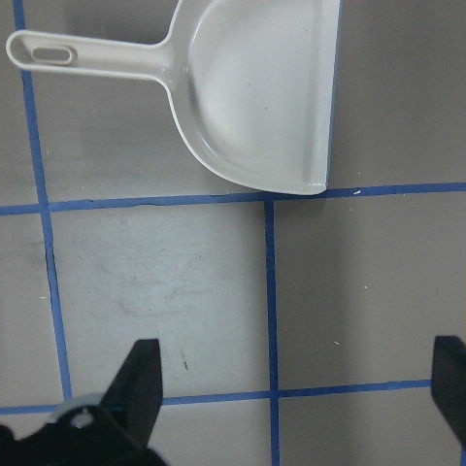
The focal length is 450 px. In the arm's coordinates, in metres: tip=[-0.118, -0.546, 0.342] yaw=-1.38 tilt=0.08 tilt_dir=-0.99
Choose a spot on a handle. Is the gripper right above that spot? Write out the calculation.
Handle: at (35, 50)
Going straight down, the gripper lands at: (258, 213)
Offset right in the image ≈ -0.186 m
Offset up in the image ≈ 0.151 m
Image right, in the arm's axes = (cos(yaw), sin(yaw)) = (cos(-1.38), sin(-1.38)) = (0.190, -0.982)
Image up, in the arm's axes = (-sin(yaw), cos(yaw)) = (0.982, 0.190)
Move = offset right * image right + offset up * image up = -0.186 * (0.190, -0.982) + 0.151 * (0.982, 0.190) = (0.113, 0.211) m
Goal = tip + move = (-0.118, -0.546) + (0.113, 0.211) = (-0.005, -0.335) m
Length of the move = sqrt(0.113^2 + 0.211^2) = 0.239 m
Lined up (within 0.02 m)? 0.239 >= 0.02, so no
